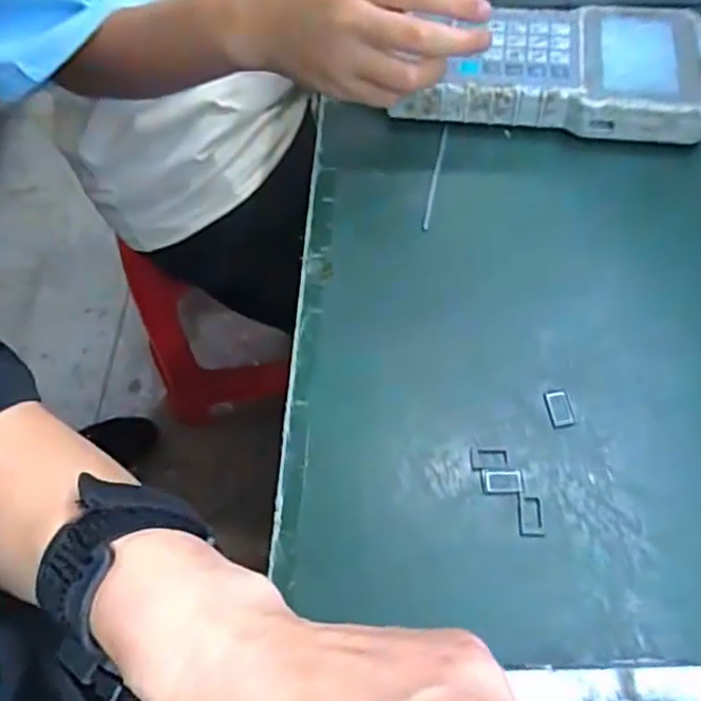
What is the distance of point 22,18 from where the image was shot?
47.5 cm

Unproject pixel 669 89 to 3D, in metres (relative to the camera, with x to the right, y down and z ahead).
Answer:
(0.200, -0.164, 0.407)

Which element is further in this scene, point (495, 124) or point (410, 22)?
point (495, 124)

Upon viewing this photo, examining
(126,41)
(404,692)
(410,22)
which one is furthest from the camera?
(126,41)

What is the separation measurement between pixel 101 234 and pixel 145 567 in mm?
1213

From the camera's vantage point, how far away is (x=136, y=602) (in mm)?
214

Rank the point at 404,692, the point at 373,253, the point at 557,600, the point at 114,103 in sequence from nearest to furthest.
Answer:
the point at 404,692 < the point at 557,600 < the point at 373,253 < the point at 114,103

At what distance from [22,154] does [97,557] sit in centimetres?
129.3

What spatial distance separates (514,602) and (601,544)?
0.164ft

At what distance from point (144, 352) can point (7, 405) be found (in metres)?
1.02

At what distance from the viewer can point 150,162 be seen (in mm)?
642

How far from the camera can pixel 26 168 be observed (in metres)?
1.32

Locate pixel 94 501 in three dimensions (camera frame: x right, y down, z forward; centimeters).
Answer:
(-9.2, 5.4, 24.4)

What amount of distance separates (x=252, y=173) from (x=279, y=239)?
0.245 feet

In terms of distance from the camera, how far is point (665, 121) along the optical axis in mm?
406

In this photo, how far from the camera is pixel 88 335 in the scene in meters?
1.28

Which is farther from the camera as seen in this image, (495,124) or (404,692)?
(495,124)

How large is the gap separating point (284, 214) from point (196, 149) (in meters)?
0.10

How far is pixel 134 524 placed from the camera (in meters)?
0.24

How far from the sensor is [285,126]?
649 mm

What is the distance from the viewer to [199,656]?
199mm

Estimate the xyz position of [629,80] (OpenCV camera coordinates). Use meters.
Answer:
(0.178, -0.172, 0.414)
